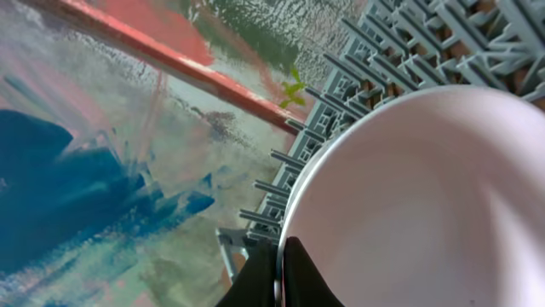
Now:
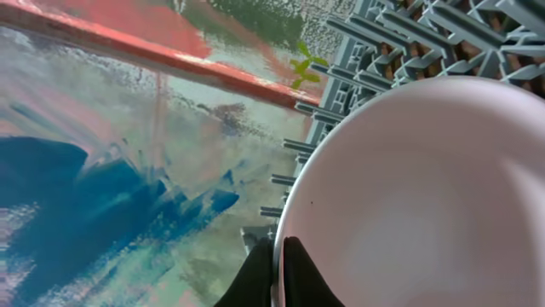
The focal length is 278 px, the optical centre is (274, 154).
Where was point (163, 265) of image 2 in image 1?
[125, 262]
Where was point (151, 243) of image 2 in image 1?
[117, 237]
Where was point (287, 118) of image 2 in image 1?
[271, 133]
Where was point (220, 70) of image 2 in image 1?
[218, 79]
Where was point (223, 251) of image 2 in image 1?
[189, 254]
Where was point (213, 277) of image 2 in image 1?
[174, 280]
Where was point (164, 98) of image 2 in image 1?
[162, 96]
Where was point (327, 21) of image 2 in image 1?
[323, 54]
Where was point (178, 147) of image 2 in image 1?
[165, 144]
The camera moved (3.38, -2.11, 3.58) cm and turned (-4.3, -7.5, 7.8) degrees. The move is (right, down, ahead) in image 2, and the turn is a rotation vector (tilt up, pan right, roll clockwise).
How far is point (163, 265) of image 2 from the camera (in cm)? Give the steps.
Match in image 1: (125, 262)
Lens distortion: small
Without the rotation = (125, 262) rotated by (4.3, 7.5, -7.8) degrees = (185, 249)
Shift in x = 185 - 163 = 22 px
Pixels from centre = 185 - 274 = -89 px
Depth = (focal length * move right - pixels from centre * move ahead) / shift = (278 * 3.38 - (-89) * 3.58) / 22 = (939.64 - (-318.62)) / 22 = 1258.26 / 22 = 57.2 cm
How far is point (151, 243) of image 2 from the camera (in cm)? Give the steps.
Match in image 1: (117, 237)
Lens distortion: small
Without the rotation = (117, 237) rotated by (4.3, 7.5, -7.8) degrees = (175, 227)
Shift in x = 175 - 151 = 24 px
Pixels from centre = 175 - 274 = -99 px
Depth = (focal length * move right - pixels from centre * move ahead) / shift = (278 * 3.38 - (-99) * 3.58) / 24 = (939.64 - (-354.42)) / 24 = 1294.06 / 24 = 53.9 cm
